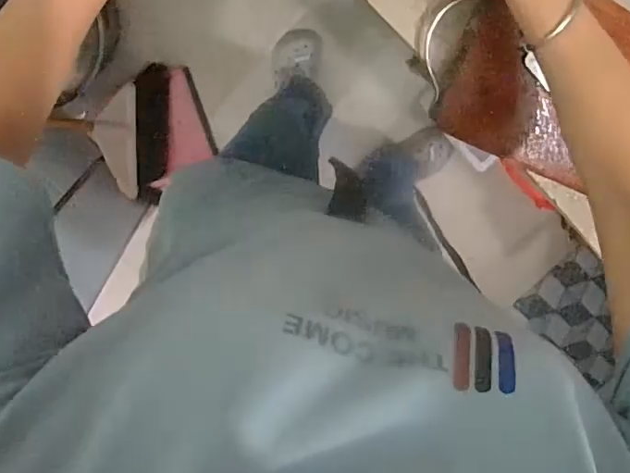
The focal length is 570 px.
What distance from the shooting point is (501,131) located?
0.510 m

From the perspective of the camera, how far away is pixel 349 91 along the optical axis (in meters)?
1.288

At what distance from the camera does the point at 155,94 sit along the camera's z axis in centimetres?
127.4

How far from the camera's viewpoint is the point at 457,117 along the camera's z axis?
1.671 feet

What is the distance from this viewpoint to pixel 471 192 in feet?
4.667

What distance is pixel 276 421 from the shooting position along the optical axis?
0.688 ft

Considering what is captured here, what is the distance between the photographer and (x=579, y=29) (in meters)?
0.333

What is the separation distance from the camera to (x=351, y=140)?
1.331 m
